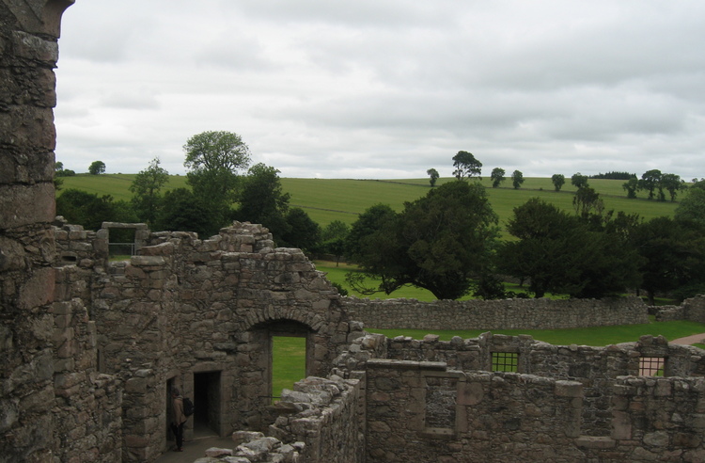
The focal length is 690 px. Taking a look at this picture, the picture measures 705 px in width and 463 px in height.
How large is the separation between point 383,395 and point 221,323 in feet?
14.2

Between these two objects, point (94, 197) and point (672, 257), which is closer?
point (672, 257)

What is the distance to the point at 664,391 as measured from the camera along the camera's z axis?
42.6ft

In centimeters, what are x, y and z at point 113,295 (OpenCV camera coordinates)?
(-469, 126, 1353)

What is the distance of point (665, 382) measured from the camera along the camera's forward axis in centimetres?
1296

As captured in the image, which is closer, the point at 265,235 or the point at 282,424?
the point at 282,424

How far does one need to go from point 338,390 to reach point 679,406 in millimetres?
6538

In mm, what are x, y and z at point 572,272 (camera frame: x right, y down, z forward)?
(13282, 2464, 41562)

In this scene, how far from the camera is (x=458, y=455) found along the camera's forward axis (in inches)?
533

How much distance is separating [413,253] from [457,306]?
4743mm

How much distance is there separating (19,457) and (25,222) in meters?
1.68

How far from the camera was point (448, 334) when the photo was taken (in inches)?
1387

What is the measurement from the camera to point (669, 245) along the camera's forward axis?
54.2 meters

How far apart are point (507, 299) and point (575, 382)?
27195 mm

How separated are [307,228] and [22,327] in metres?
66.6

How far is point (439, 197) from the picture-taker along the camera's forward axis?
155 ft

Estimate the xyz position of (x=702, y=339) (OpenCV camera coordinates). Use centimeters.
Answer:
(1742, 535, 3431)

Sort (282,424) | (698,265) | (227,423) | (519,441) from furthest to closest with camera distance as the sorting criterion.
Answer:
(698,265)
(227,423)
(519,441)
(282,424)

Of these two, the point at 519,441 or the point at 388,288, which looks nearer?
the point at 519,441

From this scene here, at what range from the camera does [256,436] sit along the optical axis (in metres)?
8.82

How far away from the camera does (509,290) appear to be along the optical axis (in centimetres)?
5391

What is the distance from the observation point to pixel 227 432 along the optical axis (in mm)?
15773

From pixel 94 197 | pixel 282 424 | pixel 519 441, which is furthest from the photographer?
pixel 94 197
